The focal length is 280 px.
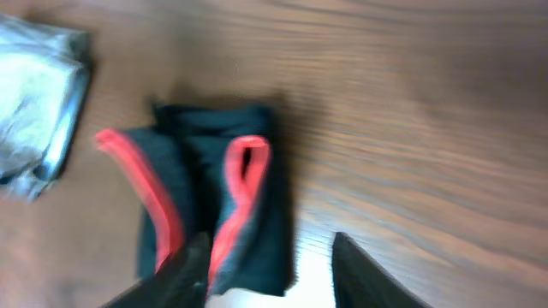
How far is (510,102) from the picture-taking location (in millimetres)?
211

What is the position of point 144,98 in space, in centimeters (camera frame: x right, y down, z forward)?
(-17.8, -7.6, 38.8)

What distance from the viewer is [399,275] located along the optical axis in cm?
23.1

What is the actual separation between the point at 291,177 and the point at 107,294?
1.032 ft

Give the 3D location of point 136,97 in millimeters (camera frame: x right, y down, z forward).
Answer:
(-193, -80, 396)

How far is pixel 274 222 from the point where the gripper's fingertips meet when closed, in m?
0.174

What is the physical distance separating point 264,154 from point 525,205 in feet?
0.653

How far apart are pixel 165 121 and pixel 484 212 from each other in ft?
1.050

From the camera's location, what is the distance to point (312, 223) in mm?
267

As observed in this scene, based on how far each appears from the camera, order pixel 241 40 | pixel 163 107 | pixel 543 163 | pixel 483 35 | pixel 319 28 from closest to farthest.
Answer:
pixel 543 163 < pixel 483 35 < pixel 319 28 < pixel 241 40 < pixel 163 107

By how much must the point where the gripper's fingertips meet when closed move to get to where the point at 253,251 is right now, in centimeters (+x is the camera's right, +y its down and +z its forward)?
(-1.7, 5.5, 15.8)

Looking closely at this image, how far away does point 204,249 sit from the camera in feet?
0.282

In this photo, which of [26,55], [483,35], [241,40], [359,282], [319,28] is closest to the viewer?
[359,282]

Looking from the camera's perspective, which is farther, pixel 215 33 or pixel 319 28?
pixel 215 33

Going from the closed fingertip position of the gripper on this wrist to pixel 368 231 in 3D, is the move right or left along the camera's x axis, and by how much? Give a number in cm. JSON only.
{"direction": "right", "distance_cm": 8.6}

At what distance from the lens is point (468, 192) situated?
0.709ft

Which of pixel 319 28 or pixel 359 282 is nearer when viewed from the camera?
pixel 359 282

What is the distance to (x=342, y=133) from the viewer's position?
0.866 feet

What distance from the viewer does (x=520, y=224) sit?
7.91 inches

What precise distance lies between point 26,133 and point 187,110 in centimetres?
30.9

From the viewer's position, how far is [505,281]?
0.201 metres

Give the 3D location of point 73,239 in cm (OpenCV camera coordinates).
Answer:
(-30.5, 13.3, 42.3)

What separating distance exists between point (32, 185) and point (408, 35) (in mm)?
584

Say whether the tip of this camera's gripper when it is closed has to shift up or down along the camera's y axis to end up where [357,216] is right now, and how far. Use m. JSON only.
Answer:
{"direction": "down", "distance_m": 0.023}

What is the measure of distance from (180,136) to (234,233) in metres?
0.135

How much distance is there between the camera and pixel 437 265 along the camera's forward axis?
22.0 centimetres

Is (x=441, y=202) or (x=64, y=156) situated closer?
(x=441, y=202)
